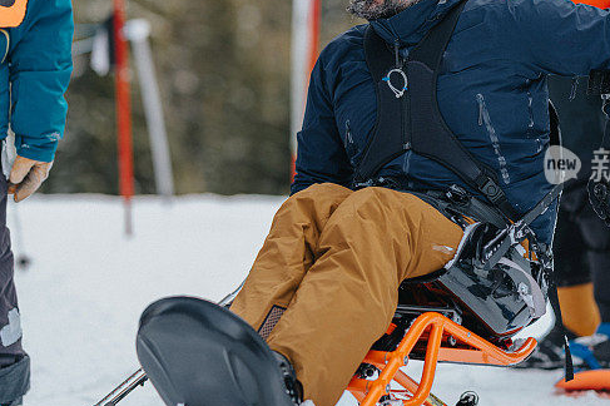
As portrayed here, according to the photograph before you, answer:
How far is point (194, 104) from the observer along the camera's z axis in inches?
1747

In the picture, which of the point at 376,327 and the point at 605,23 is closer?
the point at 376,327

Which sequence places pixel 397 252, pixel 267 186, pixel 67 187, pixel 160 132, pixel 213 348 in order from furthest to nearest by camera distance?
pixel 267 186, pixel 67 187, pixel 160 132, pixel 397 252, pixel 213 348

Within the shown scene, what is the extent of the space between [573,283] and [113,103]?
25.9 m

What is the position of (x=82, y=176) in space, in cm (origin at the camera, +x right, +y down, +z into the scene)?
(-366, -44, 3312)

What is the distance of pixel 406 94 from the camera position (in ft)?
17.0

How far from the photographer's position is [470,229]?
15.9ft

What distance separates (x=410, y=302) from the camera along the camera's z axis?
516cm

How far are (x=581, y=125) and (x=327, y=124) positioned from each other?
1931mm

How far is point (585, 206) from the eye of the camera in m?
7.61

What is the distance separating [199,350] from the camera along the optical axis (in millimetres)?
3810

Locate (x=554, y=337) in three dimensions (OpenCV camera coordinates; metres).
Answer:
(0.98, 0.53, 7.94)

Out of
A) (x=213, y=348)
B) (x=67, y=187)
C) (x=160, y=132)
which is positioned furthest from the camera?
(x=67, y=187)

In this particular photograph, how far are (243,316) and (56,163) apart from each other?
29055 millimetres

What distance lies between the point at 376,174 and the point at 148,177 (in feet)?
101

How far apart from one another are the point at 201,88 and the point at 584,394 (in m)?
38.4

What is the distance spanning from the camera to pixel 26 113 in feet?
19.7

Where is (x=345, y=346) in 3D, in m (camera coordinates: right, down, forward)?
(0.08, 0.29, 4.12)

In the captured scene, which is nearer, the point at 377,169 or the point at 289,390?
the point at 289,390

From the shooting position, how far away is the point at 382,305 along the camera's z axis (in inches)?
168

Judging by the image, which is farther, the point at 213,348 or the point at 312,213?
the point at 312,213

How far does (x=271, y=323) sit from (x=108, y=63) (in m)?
10.6

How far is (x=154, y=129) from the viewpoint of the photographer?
59.1 feet
